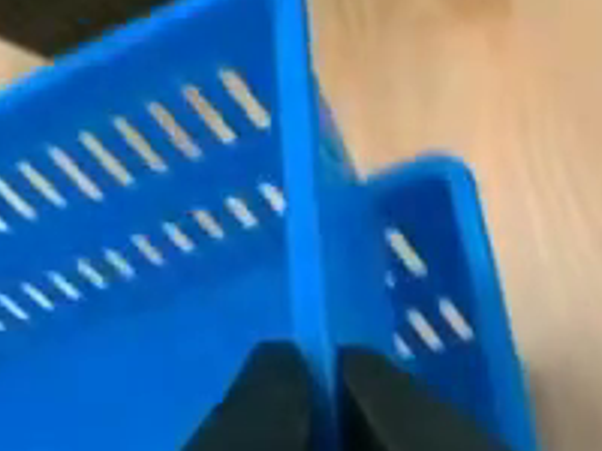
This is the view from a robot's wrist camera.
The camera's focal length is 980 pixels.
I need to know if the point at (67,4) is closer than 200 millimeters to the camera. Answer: no
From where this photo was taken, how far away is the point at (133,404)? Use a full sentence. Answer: Looking through the camera, the point at (133,404) is about 188 millimeters away.
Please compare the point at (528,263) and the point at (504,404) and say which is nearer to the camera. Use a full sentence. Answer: Comparing the point at (528,263) and the point at (504,404), the smaller distance from the camera belongs to the point at (504,404).
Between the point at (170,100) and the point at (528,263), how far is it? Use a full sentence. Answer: The point at (528,263) and the point at (170,100) sit about 103 millimeters from each other.
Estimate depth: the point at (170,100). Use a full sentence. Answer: In camera coordinates, the point at (170,100) has a depth of 165 millimeters.
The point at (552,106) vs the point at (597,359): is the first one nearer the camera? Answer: no
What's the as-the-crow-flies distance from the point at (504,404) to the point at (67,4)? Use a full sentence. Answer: The point at (504,404) and the point at (67,4) sit about 232 millimeters from each other.
